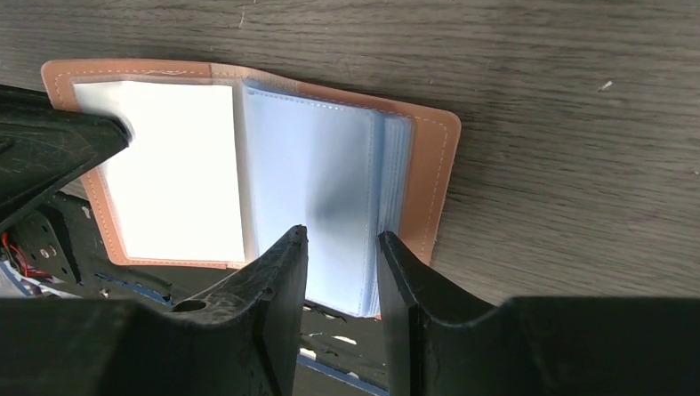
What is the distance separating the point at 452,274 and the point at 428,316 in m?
0.095

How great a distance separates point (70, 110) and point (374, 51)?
0.393 ft

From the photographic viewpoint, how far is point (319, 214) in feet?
0.525

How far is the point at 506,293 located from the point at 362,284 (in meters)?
0.058

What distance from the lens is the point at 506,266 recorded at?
144 mm

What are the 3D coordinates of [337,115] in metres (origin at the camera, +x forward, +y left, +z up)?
(0.137, 0.004, 0.029)

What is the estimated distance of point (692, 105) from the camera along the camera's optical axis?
0.324 feet

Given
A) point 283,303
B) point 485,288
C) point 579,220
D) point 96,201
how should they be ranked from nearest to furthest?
point 283,303, point 579,220, point 485,288, point 96,201

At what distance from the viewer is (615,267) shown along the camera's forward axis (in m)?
0.126

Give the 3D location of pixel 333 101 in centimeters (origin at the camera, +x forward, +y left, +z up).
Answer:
(13.9, 0.6, 3.5)

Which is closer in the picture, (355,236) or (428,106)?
(428,106)

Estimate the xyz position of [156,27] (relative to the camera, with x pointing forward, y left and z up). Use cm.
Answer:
(16.2, 8.3, 7.3)

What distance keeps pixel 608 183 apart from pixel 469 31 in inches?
2.45

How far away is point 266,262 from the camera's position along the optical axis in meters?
0.106

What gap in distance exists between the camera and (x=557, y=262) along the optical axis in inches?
5.28

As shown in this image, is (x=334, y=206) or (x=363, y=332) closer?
(x=334, y=206)

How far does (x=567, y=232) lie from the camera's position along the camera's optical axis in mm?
128

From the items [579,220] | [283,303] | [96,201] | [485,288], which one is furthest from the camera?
[96,201]

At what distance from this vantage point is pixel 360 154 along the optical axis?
139 mm

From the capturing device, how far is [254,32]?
0.470 ft

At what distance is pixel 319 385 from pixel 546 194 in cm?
17.6

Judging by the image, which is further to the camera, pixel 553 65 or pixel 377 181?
pixel 377 181

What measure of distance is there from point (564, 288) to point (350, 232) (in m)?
0.081
